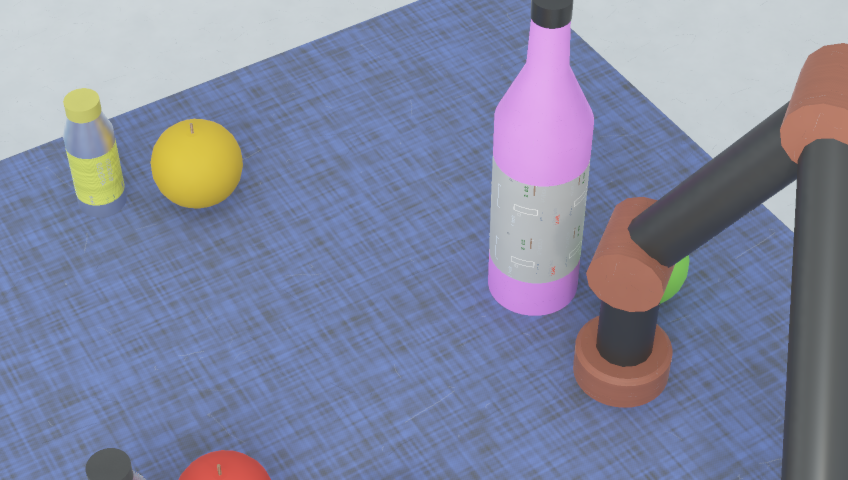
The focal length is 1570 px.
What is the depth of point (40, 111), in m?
2.596
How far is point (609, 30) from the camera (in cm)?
273.8
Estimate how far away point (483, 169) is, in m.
1.429
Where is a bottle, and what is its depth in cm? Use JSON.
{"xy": [92, 155], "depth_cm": 133.5}
